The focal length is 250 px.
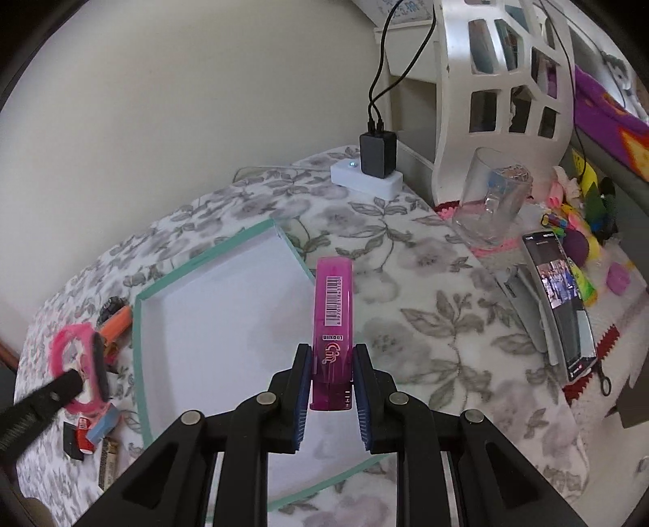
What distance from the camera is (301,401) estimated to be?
0.08 m

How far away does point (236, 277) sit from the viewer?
29.8 cm

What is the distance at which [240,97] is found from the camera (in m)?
0.36

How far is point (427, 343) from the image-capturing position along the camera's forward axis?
0.702 feet

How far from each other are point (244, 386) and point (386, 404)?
0.18m

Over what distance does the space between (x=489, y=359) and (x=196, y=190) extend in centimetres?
59.7

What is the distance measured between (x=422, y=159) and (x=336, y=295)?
404 mm

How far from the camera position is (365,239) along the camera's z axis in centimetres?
30.5

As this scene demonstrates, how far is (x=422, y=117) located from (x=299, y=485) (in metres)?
0.72

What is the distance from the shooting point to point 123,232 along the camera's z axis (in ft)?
1.49

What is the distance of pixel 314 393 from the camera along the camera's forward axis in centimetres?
11.3

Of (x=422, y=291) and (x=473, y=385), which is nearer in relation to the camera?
(x=473, y=385)

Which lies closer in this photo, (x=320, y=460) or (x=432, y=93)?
(x=320, y=460)

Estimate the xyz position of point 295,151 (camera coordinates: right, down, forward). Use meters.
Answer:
(-0.075, -0.296, 0.491)

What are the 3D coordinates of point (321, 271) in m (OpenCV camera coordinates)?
(-0.004, -0.008, 0.132)

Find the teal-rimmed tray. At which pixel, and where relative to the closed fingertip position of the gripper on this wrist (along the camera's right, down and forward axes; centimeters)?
[140,336], offset (-24.0, 2.8, 11.6)

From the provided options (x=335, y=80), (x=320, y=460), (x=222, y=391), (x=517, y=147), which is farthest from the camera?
(x=335, y=80)

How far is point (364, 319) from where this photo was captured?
0.24 m
